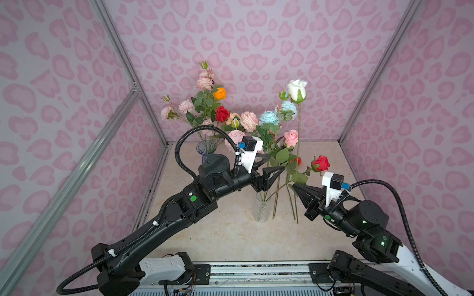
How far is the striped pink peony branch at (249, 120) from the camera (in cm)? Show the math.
Real span: about 7.5 cm
Edges: (242, 113), (256, 127)
Apparent span = sqrt((256 - 242)^2 + (127 - 113)^2) = 20 px
Focal length: about 180 px
Distance = focal length * real span / apparent span = 180 * 7.5 / 20 = 67.5 cm
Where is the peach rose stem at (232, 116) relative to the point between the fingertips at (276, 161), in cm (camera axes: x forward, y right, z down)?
16.6, -14.2, -17.2
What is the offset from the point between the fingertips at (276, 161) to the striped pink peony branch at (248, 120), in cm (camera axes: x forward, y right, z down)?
13.2, -7.9, -14.8
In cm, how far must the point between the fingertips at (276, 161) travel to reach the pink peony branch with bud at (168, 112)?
58.3
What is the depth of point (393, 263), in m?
0.448
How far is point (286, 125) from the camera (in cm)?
118.2
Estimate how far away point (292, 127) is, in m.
1.191
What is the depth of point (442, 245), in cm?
65.5
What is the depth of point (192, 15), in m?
0.756
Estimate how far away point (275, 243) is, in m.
0.827
